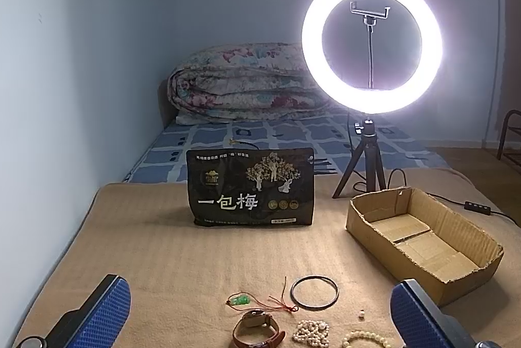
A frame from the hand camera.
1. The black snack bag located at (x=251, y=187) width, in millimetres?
142 millimetres.
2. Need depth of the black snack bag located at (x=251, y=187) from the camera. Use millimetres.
576 millimetres.
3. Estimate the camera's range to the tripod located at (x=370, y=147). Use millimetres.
576 millimetres.
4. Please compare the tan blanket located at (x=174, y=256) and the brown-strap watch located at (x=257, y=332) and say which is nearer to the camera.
The brown-strap watch.
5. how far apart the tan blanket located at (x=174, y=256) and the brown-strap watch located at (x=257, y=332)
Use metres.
0.209 metres.
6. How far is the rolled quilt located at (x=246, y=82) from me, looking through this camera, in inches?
48.6 inches.
